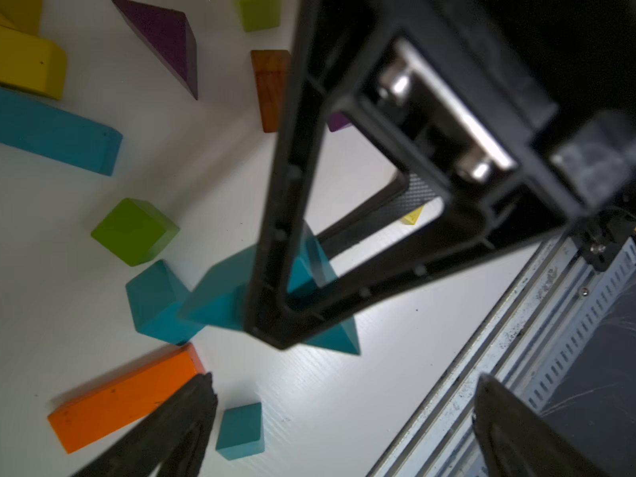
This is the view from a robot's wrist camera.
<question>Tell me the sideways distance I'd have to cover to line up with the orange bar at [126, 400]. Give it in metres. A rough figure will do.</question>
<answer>0.15 metres to the left, approximately.</answer>
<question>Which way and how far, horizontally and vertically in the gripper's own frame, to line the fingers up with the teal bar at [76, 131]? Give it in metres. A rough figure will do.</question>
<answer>Go 0.17 metres to the left and 0.07 metres up.</answer>
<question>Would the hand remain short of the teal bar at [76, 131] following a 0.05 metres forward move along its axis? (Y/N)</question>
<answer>Y.</answer>
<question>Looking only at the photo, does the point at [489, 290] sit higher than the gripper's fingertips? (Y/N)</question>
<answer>Y.</answer>
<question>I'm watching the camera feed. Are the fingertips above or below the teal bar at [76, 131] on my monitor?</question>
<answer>The fingertips appear below the teal bar at [76, 131] in the picture.</answer>
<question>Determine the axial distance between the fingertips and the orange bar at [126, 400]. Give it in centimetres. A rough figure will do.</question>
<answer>5 centimetres in the pointing direction.</answer>
